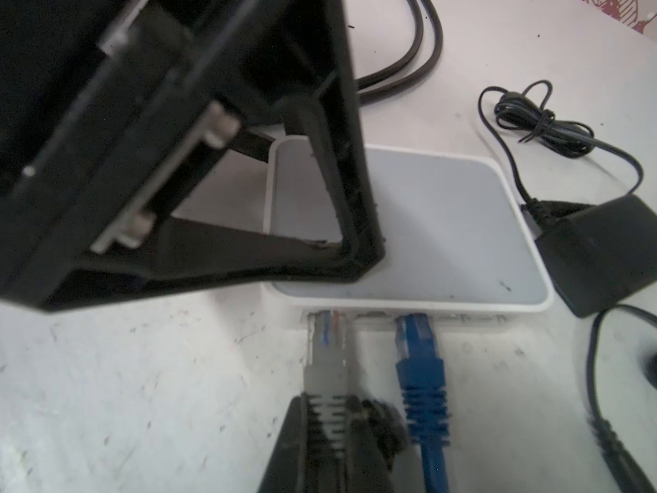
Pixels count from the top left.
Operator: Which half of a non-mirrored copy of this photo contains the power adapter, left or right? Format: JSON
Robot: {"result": "right"}
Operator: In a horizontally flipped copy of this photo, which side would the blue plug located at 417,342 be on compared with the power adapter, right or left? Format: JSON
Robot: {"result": "right"}
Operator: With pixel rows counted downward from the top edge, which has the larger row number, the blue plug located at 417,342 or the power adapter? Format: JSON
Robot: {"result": "the blue plug"}
